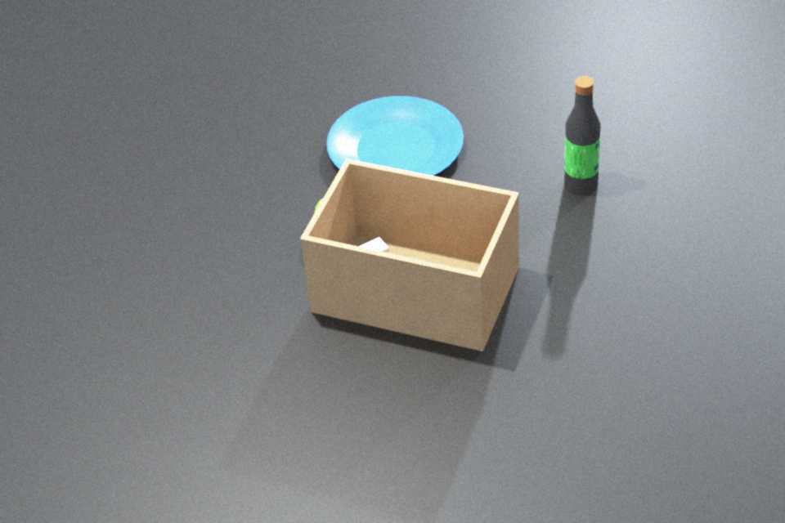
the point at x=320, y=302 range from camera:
254 cm
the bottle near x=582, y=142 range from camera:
264 cm
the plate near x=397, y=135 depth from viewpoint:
287 cm
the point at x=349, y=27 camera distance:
312 cm
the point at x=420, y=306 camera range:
246 cm
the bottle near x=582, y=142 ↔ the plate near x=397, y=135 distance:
39 cm
